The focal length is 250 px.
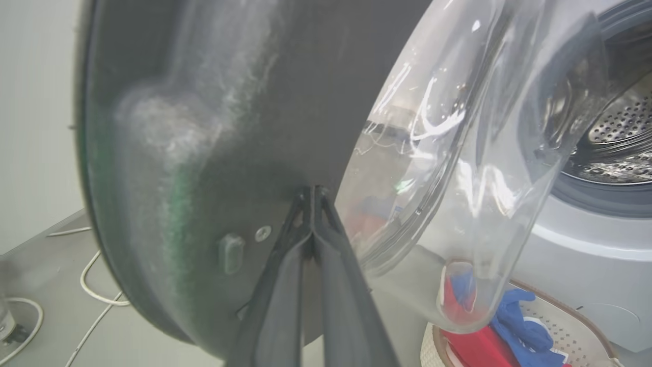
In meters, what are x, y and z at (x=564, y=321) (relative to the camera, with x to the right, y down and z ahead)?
(0.466, 0.280, 0.453)

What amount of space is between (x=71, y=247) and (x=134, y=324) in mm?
363

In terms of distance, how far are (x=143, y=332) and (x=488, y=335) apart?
688 mm

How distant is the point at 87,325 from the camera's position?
1.735ft

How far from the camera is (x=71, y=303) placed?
568 mm

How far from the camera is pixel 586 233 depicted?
43.8cm

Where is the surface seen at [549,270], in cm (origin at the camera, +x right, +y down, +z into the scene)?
(46.8, 19.6, 49.6)

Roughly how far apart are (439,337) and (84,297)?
787 millimetres

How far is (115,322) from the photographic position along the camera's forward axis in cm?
54.1

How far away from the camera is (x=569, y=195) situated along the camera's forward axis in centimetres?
42.4

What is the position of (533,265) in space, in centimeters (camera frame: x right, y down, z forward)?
(44.3, 18.7, 50.9)

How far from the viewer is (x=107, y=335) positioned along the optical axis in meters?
0.519

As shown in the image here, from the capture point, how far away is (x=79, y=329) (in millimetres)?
523

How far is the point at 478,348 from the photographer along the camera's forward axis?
420 millimetres

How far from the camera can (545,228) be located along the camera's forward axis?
47.0 cm
